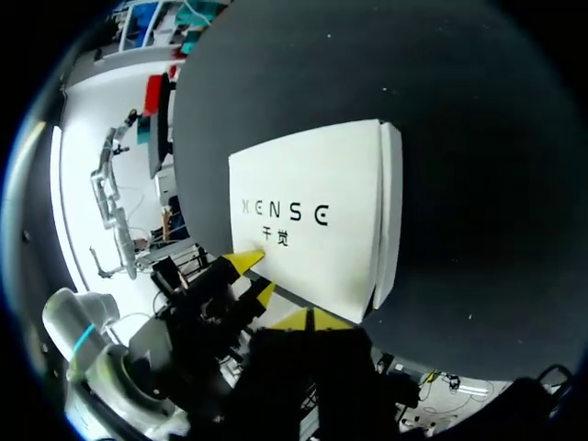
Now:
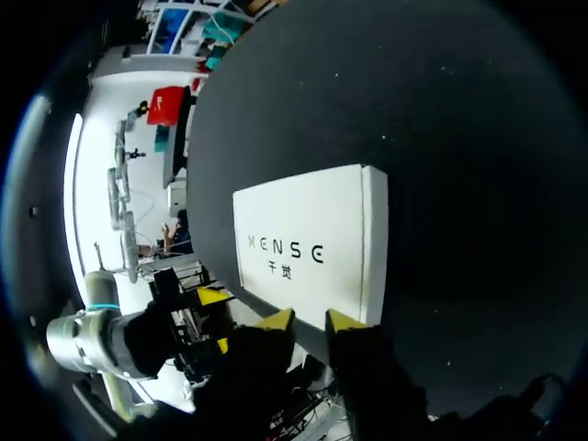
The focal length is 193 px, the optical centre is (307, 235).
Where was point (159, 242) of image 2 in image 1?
[153, 232]
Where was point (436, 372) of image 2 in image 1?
[455, 331]
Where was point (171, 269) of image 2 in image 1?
[168, 258]
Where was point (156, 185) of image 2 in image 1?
[143, 177]
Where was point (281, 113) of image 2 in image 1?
[270, 77]
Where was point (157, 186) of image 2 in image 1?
[145, 178]
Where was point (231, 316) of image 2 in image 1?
[233, 295]
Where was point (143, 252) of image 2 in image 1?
[139, 246]
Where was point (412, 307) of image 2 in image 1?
[429, 262]
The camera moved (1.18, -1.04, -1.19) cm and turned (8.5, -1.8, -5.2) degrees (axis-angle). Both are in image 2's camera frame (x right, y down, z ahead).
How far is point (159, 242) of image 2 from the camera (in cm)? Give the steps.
Same point in image 1: (153, 232)
Lens distortion: too large to triangulate
Estimated depth ~ 208.1 cm
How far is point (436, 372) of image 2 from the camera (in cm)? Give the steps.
Same point in image 1: (455, 331)
Lens distortion: too large to triangulate
Estimated depth ~ 12.4 cm
